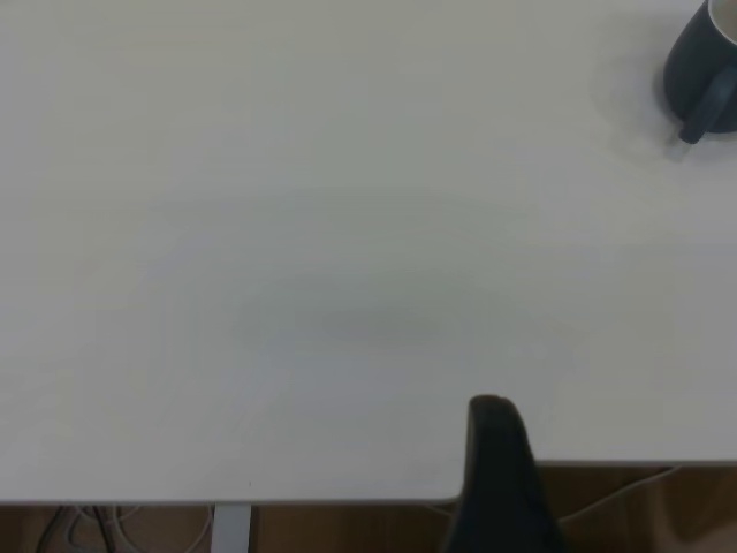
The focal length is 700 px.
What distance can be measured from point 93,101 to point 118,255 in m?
0.144

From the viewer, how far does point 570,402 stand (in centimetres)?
48.4

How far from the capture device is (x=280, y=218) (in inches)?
21.18

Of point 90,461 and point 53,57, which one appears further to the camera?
point 53,57

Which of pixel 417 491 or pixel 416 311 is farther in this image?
pixel 416 311

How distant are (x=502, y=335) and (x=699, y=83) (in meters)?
0.234

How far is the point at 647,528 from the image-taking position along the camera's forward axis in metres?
1.272

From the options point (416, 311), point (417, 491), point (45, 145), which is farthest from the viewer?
point (45, 145)

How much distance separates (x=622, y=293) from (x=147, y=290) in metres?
0.344

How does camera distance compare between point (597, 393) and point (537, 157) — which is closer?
point (597, 393)

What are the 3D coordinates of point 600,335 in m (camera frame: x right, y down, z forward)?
(0.159, 0.036, 0.503)

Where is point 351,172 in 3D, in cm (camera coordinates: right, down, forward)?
(-1.9, -8.9, 55.6)

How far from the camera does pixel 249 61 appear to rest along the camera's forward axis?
1.960 ft

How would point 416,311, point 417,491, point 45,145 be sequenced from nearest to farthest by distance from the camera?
point 417,491 → point 416,311 → point 45,145

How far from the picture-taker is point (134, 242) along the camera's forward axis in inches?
20.78

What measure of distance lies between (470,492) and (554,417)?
0.401 metres

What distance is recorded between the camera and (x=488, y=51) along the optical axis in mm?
606

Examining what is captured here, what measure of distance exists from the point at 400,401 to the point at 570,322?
0.448ft

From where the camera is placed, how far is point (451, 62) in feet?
1.969

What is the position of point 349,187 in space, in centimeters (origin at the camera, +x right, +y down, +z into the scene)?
(-2.1, -7.6, 55.0)

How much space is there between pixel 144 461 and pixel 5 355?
128mm

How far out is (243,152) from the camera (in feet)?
1.841

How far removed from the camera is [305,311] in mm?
508
